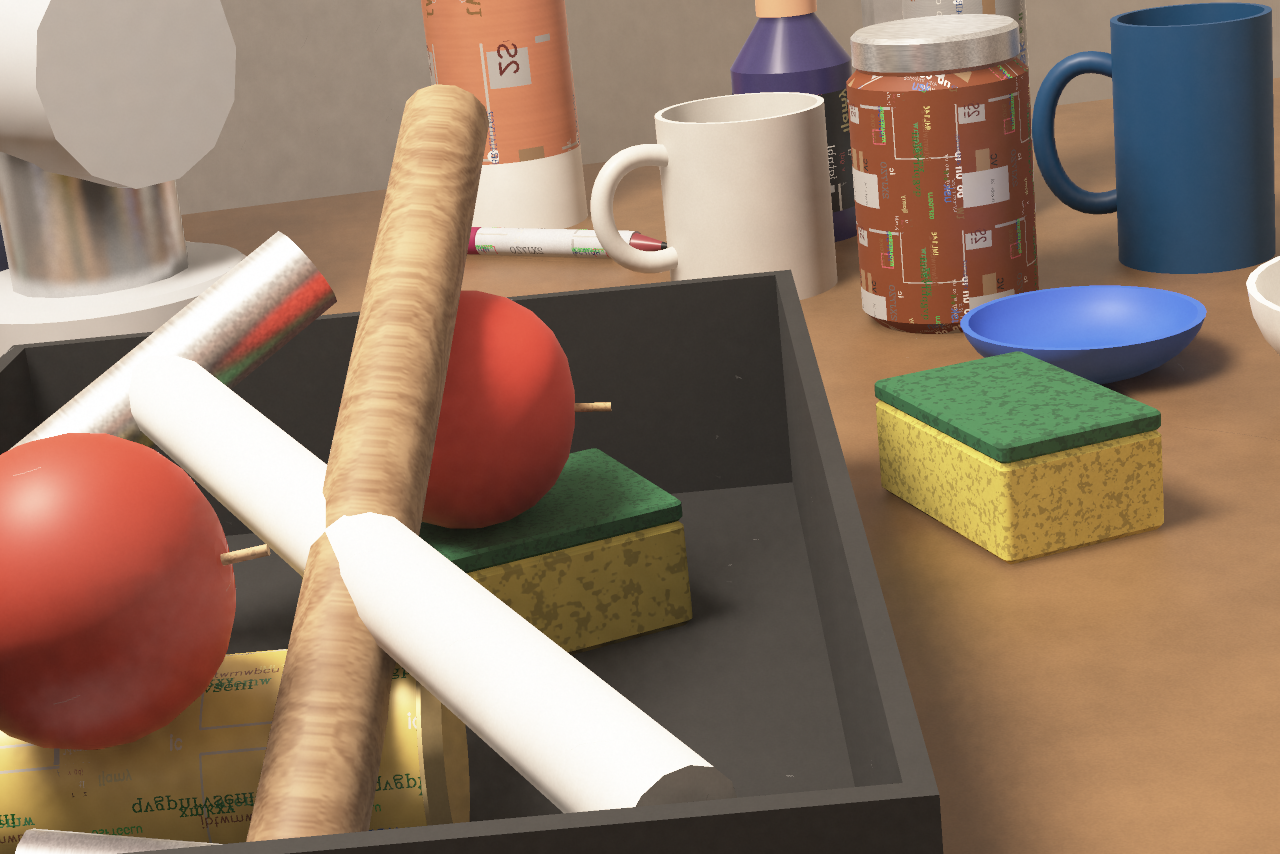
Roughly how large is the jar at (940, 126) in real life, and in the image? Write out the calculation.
Physical size ≈ 13.1 cm
Edge pixels: (933, 16), (955, 332)
Size in the image = sqrt((955 - 933)^2 + (332 - 16)^2) = 317 px
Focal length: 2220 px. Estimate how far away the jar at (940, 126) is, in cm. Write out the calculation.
Depth = focal length * physical size / size in the image = 2220 * 13.1 / 317 = 91.7 cm
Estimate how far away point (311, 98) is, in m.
4.392
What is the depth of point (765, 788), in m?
0.535
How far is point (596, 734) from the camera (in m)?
0.414
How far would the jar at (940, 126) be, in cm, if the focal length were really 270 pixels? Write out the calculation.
Depth = focal length * physical size / size in the image = 270 * 13.1 / 317 = 11.2 cm
